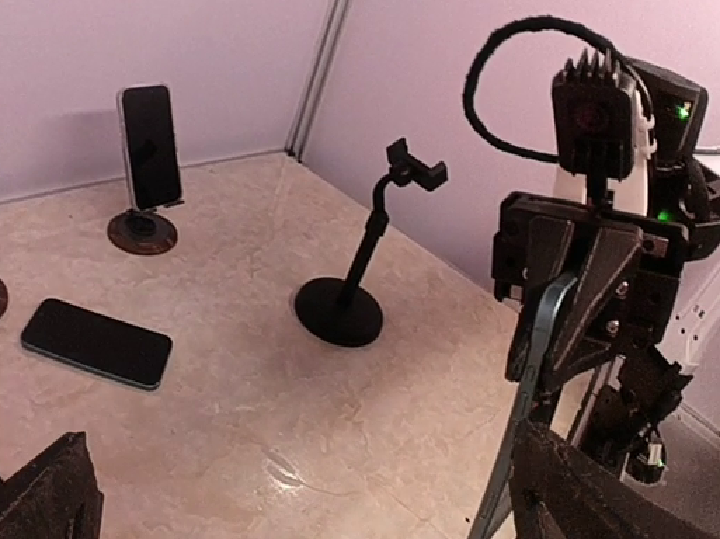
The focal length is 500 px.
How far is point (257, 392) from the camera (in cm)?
47.1
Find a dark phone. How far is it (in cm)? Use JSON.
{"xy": [145, 107], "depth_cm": 55.6}
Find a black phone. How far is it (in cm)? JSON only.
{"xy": [125, 353], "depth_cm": 45.3}
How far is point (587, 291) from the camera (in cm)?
17.5
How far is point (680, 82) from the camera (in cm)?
23.1
